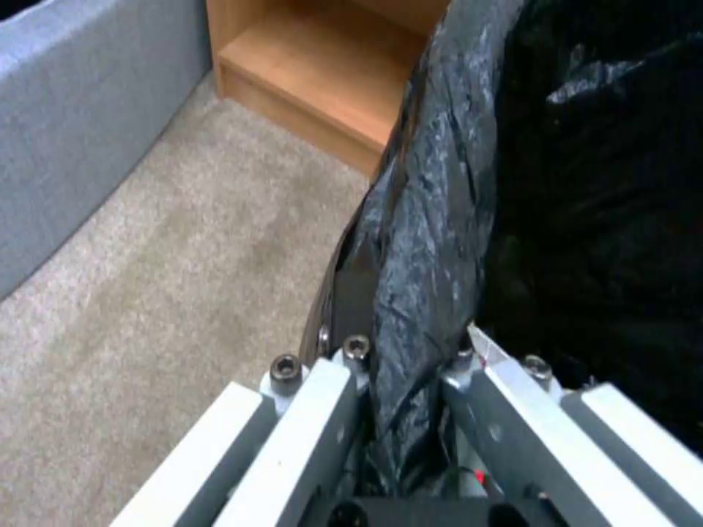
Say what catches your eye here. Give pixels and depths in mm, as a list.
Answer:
- black bag (439,219): 101 mm

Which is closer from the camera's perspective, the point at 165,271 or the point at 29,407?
the point at 29,407

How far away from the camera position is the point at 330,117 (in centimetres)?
56.7

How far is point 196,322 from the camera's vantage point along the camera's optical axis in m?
0.440

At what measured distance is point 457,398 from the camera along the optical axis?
9.5 cm

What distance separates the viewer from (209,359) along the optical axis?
421 millimetres

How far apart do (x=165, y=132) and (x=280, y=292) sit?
0.301 metres

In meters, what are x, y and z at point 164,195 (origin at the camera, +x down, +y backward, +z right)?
(-0.073, -0.524, -0.276)

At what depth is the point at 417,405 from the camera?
3.74 inches

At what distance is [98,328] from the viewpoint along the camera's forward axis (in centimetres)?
41.6

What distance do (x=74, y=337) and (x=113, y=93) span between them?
23.6 cm

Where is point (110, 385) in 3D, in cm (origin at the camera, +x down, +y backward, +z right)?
(10.3, -39.0, -26.6)

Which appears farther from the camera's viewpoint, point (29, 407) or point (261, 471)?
point (29, 407)

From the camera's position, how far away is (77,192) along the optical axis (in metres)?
0.451

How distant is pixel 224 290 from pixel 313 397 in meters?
0.415

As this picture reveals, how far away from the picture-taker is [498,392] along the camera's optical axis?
8.2cm

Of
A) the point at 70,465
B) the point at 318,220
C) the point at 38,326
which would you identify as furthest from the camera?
the point at 318,220

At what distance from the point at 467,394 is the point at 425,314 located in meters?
0.019
